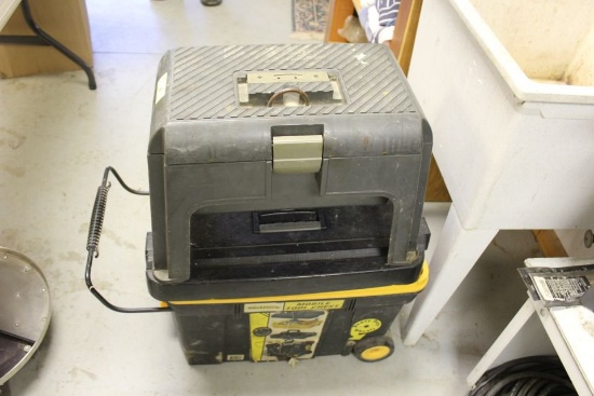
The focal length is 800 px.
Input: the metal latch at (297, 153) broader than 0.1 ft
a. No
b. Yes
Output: b.
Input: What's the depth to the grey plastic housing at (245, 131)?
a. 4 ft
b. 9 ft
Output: a.
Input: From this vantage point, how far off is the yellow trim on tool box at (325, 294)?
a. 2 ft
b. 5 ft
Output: b.
